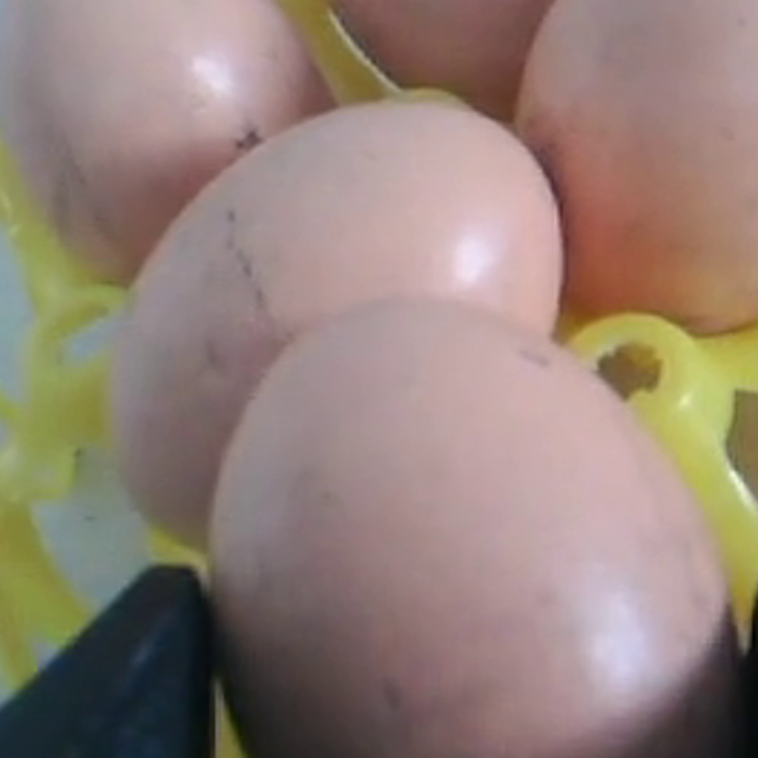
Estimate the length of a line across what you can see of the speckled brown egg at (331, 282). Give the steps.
Physical size ≈ 5.2 cm
Opposite edges: (113, 417), (531, 159)
Apparent size = sqrt((531 - 113)^2 + (417 - 159)^2) = 491 px
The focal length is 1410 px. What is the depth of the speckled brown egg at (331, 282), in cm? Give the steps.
Depth = focal length * physical size / apparent size = 1410 * 5.2 / 491 = 14.9 cm
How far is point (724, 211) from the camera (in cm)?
15.4
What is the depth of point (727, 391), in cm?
16.0
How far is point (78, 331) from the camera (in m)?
0.183
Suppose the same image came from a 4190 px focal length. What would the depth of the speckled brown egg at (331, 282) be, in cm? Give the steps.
Depth = focal length * physical size / apparent size = 4190 * 5.2 / 491 = 44.4 cm
